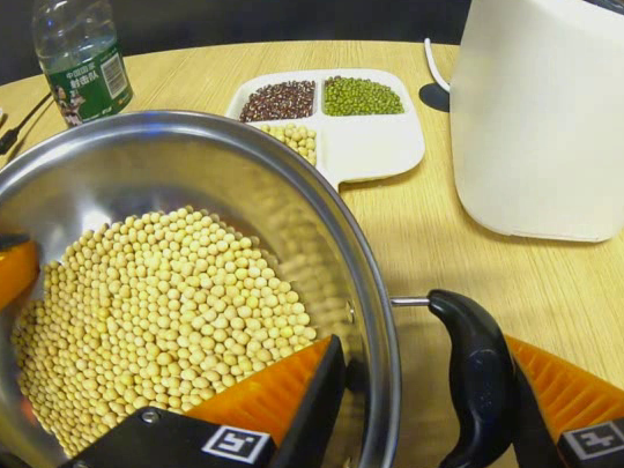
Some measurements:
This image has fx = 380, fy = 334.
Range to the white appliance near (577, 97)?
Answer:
roughly 13.8 cm
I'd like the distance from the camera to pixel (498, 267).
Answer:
roughly 20.9 cm
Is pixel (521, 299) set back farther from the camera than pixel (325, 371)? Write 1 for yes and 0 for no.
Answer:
1
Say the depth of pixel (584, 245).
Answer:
roughly 21.2 cm
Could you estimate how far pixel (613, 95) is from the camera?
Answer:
roughly 12.7 cm
